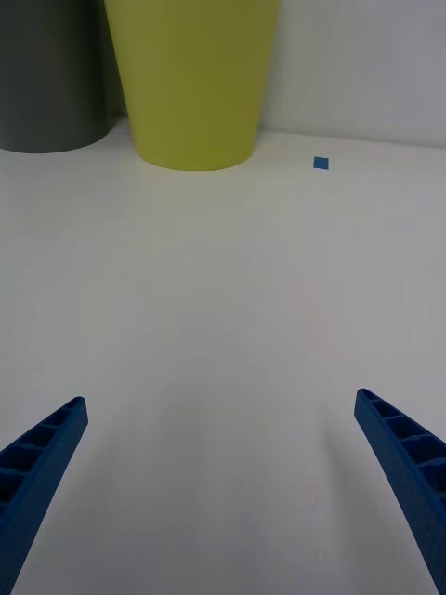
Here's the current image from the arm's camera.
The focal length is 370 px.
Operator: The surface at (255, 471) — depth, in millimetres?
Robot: 182 mm
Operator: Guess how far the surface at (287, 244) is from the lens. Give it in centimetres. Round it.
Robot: 33 cm
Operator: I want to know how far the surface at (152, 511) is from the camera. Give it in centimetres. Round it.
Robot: 17 cm
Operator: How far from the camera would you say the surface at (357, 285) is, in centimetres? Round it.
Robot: 29 cm
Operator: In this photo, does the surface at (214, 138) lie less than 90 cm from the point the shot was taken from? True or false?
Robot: True
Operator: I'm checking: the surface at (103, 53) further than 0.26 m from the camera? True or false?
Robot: True
